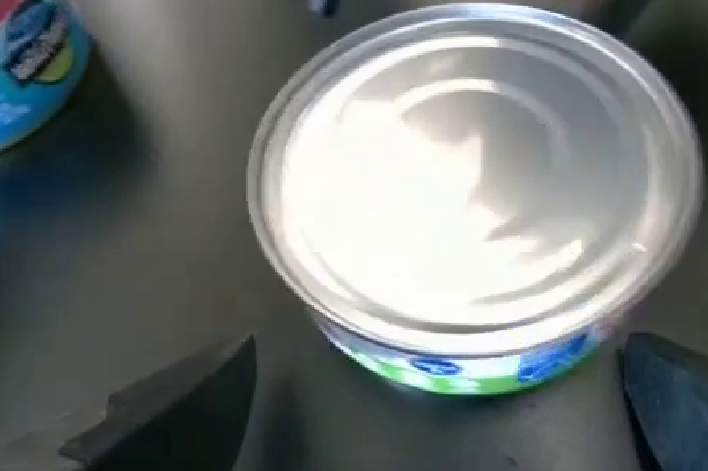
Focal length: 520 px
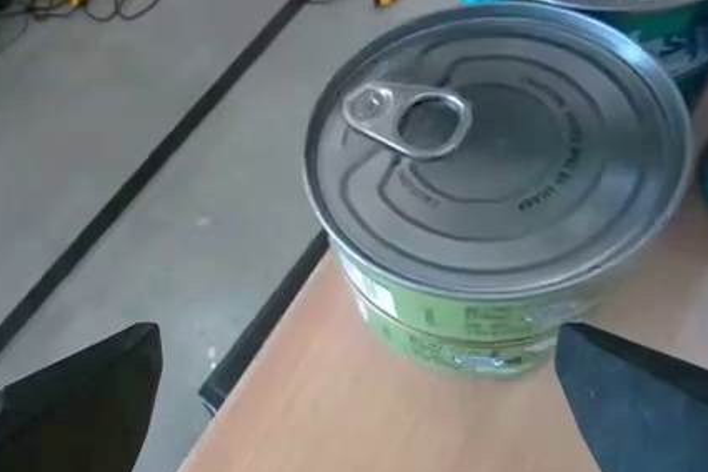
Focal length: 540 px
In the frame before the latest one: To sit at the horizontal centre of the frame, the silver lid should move left.
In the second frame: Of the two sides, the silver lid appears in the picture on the right.
